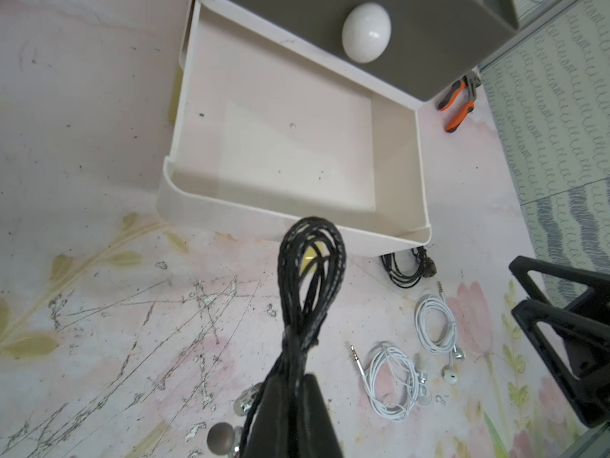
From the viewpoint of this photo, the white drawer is 25.7 centimetres away.
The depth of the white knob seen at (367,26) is 16.9 centimetres.
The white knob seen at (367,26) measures 2.8 centimetres across.
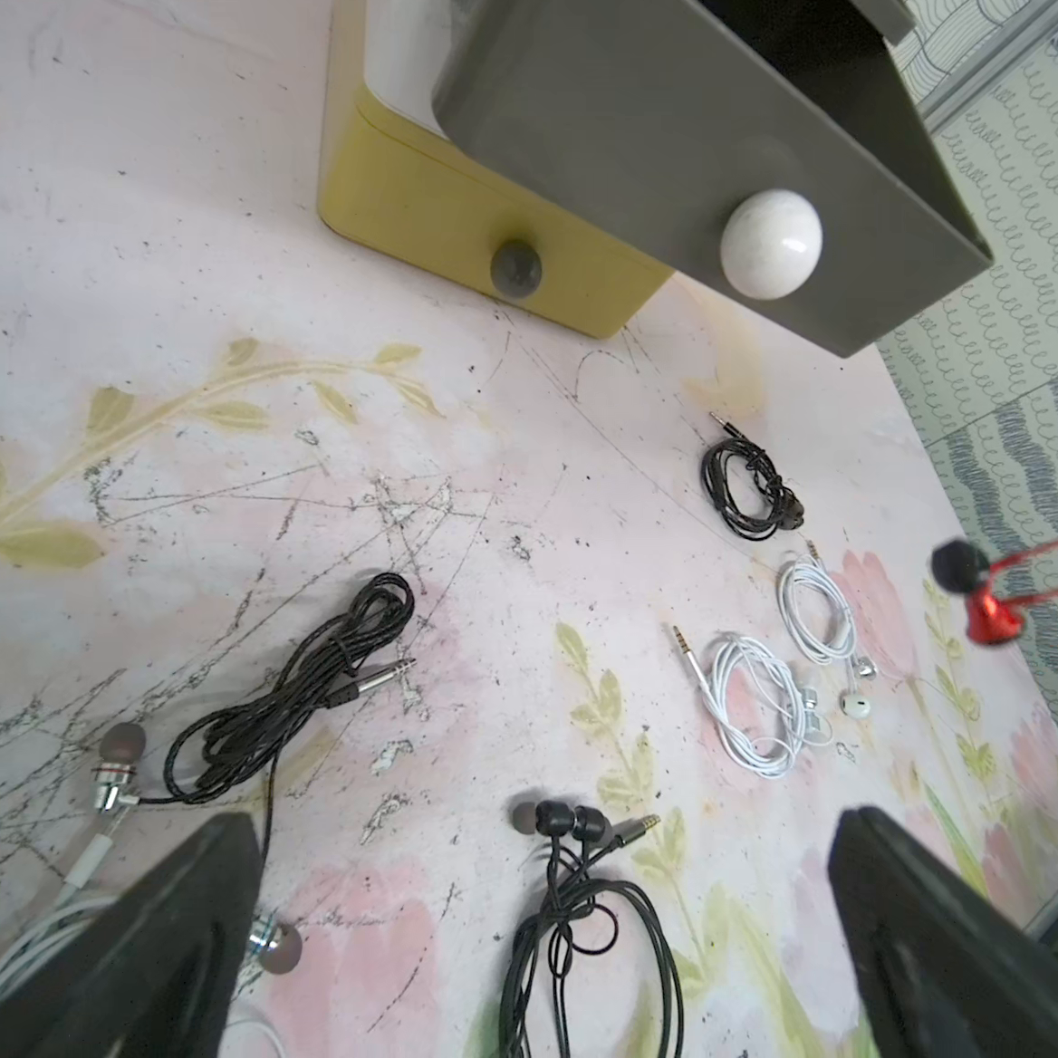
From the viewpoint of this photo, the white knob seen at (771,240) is 17.6 centimetres away.
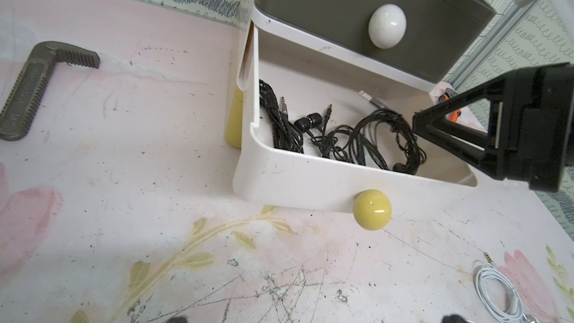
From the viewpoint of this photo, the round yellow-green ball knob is 19.0 centimetres away.
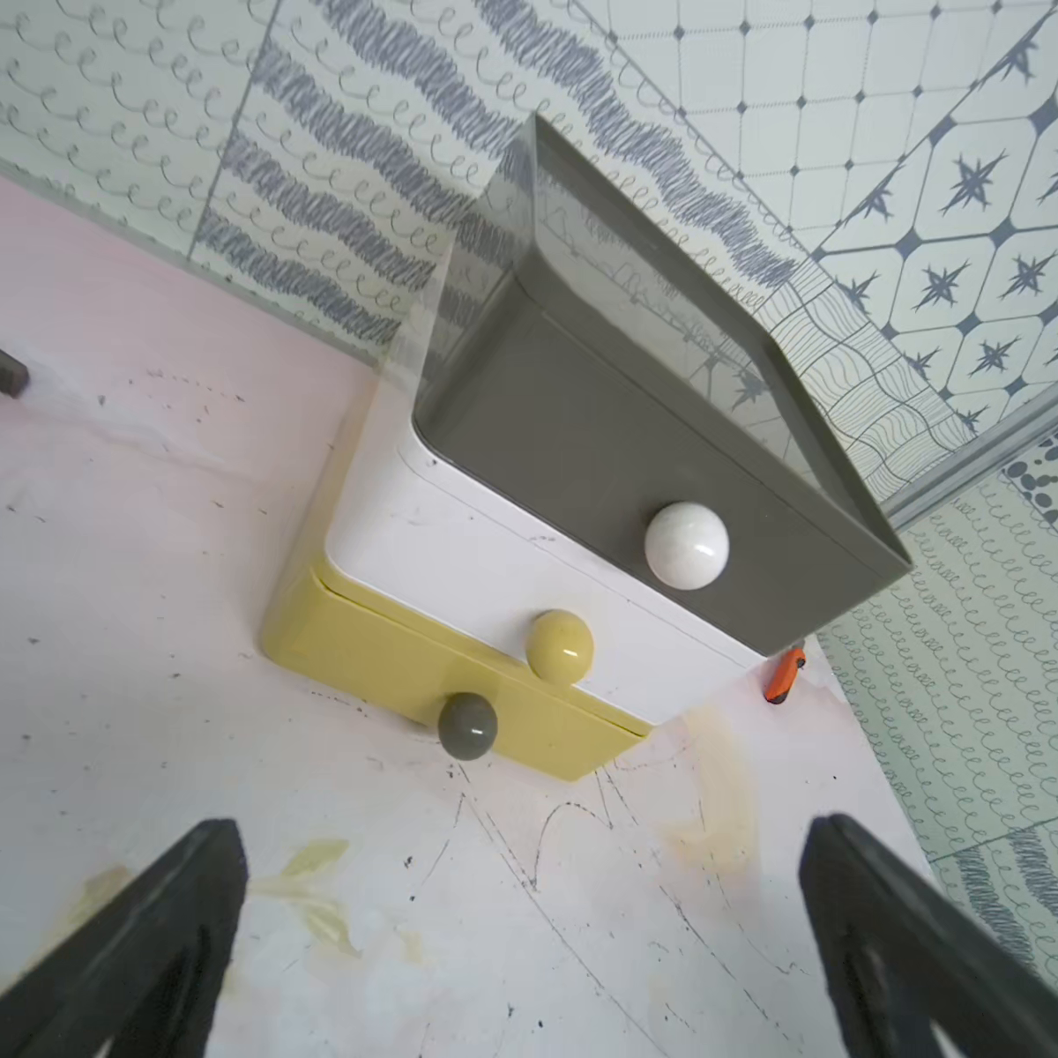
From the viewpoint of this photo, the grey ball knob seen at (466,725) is 27.4 centimetres away.
